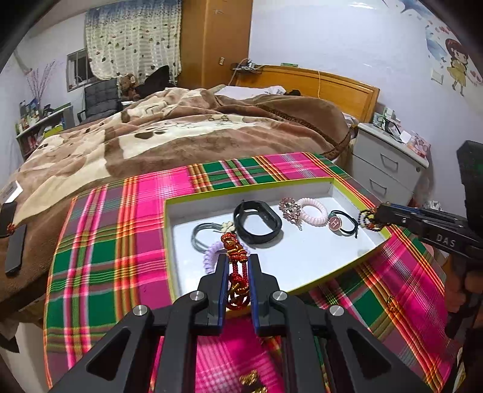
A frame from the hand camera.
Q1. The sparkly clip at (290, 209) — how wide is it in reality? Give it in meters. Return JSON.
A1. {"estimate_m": 0.029}

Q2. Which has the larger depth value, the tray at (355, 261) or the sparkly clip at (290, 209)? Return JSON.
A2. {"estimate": "sparkly clip"}

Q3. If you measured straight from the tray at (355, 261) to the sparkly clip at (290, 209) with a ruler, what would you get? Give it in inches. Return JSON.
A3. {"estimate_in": 4.8}

